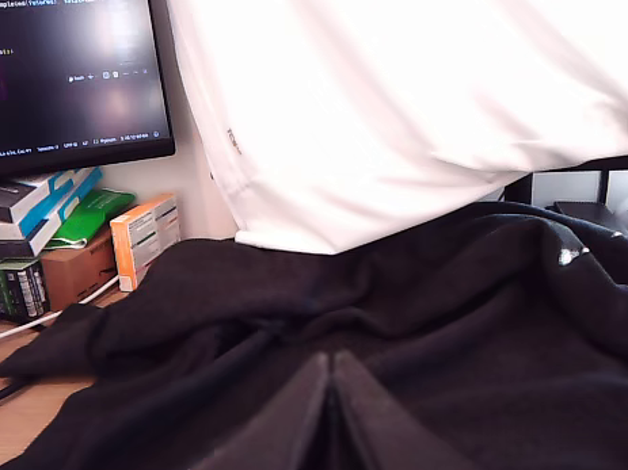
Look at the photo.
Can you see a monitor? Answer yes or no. Yes.
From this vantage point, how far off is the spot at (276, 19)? Around 497 mm.
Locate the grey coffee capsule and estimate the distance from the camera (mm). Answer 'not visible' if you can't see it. not visible
